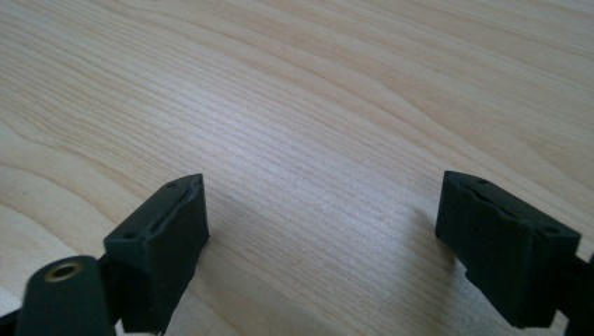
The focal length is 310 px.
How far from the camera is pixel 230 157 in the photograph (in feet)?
0.387

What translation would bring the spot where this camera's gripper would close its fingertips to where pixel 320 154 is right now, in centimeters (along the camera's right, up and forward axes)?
(0.0, 1.2, 0.7)

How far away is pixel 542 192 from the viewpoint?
0.365 ft

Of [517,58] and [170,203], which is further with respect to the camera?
[517,58]

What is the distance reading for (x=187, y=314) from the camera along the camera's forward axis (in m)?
0.091

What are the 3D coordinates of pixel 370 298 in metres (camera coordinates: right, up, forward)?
(0.023, -0.041, 0.094)

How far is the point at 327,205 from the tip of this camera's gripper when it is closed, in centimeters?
0.8

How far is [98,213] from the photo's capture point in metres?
0.106

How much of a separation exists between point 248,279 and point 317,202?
0.035 metres

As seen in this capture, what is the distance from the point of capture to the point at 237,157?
118 mm

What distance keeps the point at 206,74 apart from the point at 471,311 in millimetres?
137

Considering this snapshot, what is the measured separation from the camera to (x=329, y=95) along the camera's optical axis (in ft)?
0.438

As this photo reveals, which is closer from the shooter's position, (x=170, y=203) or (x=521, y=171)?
(x=170, y=203)

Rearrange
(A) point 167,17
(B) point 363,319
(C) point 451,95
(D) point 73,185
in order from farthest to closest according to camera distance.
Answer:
1. (A) point 167,17
2. (C) point 451,95
3. (D) point 73,185
4. (B) point 363,319

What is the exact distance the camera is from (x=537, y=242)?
2.27 inches

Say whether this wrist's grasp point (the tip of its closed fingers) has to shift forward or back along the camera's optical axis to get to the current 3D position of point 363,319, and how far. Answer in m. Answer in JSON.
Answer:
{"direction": "back", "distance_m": 0.021}

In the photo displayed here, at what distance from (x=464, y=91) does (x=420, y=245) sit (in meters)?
0.076

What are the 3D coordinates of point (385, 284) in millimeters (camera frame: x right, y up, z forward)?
(28, -37, 96)

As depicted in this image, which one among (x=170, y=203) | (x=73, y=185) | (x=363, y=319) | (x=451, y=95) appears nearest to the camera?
(x=170, y=203)

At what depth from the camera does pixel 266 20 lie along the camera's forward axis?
15.8 cm

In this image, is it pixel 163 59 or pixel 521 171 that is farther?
pixel 163 59

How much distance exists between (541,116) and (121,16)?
0.682 ft

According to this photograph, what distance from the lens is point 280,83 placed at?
13.7 centimetres

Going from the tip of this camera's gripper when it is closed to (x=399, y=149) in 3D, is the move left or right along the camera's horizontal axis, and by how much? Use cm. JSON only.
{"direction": "right", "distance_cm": 3.2}

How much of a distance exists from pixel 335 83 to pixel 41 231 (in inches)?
4.93

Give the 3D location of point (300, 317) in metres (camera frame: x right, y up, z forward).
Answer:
(0.001, -0.045, 0.091)

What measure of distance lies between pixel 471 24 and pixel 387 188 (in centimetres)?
11.0
